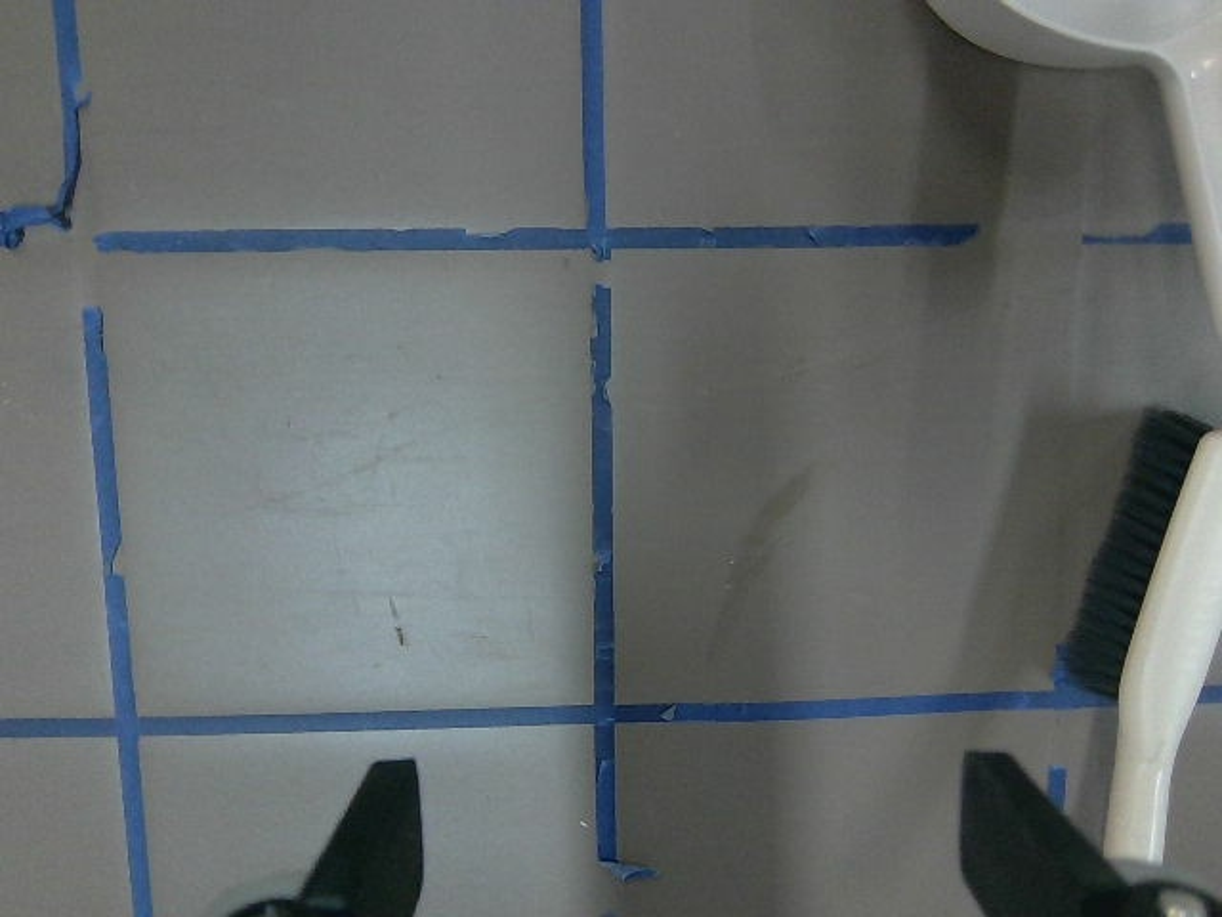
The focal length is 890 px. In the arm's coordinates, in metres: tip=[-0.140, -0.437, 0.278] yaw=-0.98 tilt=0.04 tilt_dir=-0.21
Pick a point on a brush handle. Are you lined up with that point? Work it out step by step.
Brush handle: at (1173, 644)
Where the gripper would land: (628, 530)
Offset right in the picture ≈ 0.243 m
Offset up in the picture ≈ -0.050 m
Picture right, in the arm's axes = (cos(yaw), sin(yaw)) = (cos(-0.98), sin(-0.98)) = (0.557, -0.830)
Picture up, in the arm's axes = (-sin(yaw), cos(yaw)) = (0.830, 0.557)
Move = offset right · picture right + offset up · picture up = 0.243 · (0.557, -0.830) + (-0.050) · (0.830, 0.557) = (0.094, -0.230) m
New position = tip + move = (-0.140, -0.437) + (0.094, -0.230) = (-0.046, -0.667) m
Distance to move = √(0.094² + (-0.230)²) = 0.248 m
Lined up (within 0.02 m)? 0.248 ≥ 0.02, so no
